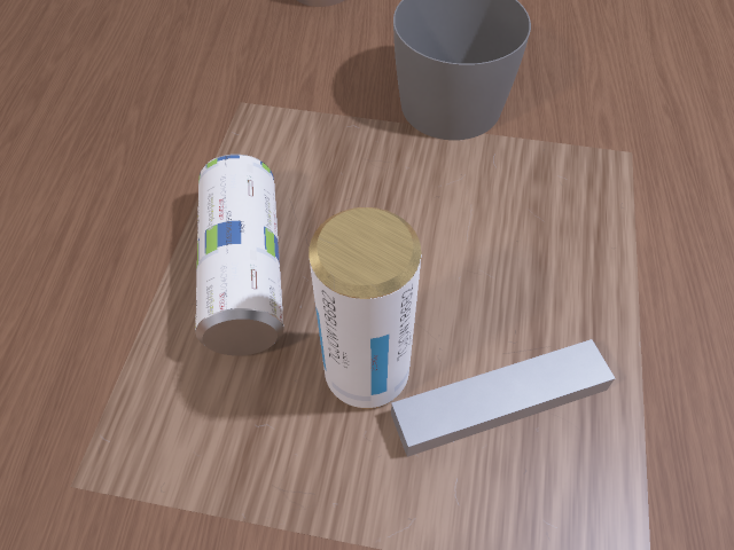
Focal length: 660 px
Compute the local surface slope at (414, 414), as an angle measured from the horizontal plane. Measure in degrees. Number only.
0
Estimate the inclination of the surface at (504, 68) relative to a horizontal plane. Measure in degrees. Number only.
86
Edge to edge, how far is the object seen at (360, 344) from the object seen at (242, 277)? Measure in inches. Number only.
1.1
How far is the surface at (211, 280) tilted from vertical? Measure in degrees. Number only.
60
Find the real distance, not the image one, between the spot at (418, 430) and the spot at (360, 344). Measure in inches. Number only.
3.1
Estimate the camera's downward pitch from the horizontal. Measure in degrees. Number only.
56
